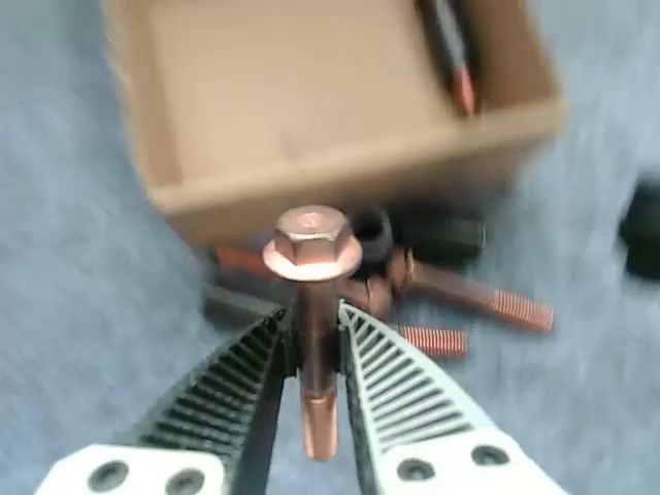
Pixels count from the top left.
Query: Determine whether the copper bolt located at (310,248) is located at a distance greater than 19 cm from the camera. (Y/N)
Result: N
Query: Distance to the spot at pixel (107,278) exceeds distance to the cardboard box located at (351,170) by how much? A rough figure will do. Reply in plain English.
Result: With the cardboard box located at (351,170) set to zero depth, the spot at pixel (107,278) sits at 4 cm.
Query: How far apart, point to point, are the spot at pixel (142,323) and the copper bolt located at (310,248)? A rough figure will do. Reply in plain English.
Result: In the real scene, the spot at pixel (142,323) and the copper bolt located at (310,248) are separated by 13 cm, point to point.
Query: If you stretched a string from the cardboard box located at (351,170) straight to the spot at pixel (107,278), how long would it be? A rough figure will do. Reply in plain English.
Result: The estimated distance from the spot at pixel (107,278) to the cardboard box located at (351,170) is 11 cm.
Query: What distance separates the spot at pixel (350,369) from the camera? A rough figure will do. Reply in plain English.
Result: In camera coordinates, the spot at pixel (350,369) has a depth of 10 cm.
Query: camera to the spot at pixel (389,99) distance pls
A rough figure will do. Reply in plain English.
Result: The estimated depth of the spot at pixel (389,99) from the camera is 22 cm.
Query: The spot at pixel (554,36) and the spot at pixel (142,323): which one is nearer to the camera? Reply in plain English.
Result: Measured from the camera, the closer of the spot at pixel (554,36) and the spot at pixel (142,323) is the spot at pixel (142,323).
